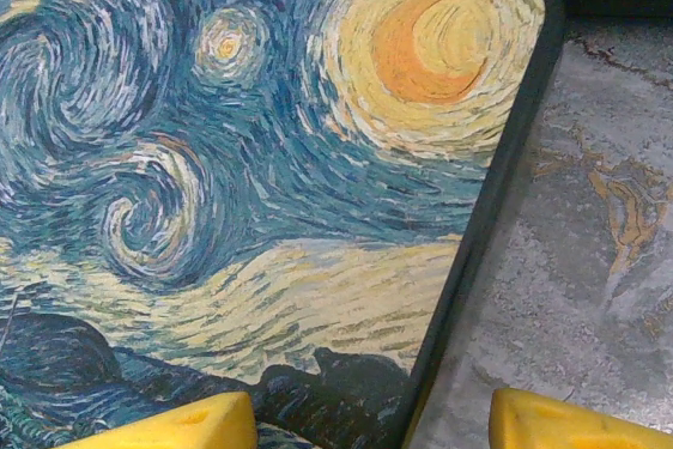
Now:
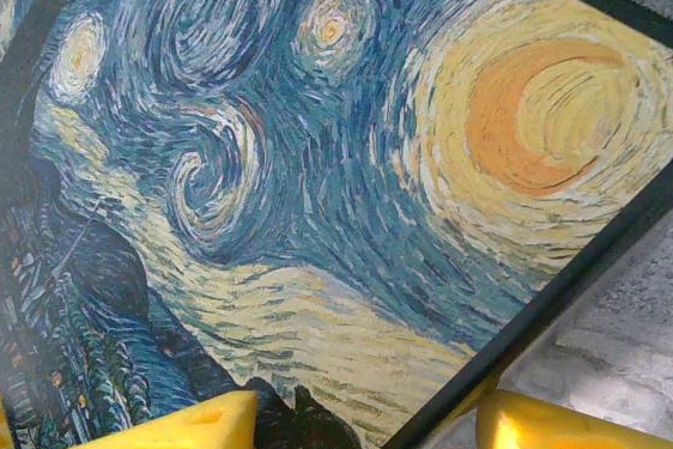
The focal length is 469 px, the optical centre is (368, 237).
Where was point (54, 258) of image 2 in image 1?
out of view
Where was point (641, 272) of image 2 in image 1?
hidden
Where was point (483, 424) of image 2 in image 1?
on the gripper
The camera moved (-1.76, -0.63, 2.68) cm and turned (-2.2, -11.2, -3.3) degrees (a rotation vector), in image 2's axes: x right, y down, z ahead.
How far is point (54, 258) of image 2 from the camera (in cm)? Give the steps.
In image 1: out of view, so can't triangulate
Depth by eye ≈ 13.1 cm
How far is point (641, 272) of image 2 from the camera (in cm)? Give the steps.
In image 1: hidden, so can't triangulate
Depth by eye ≈ 13.6 cm
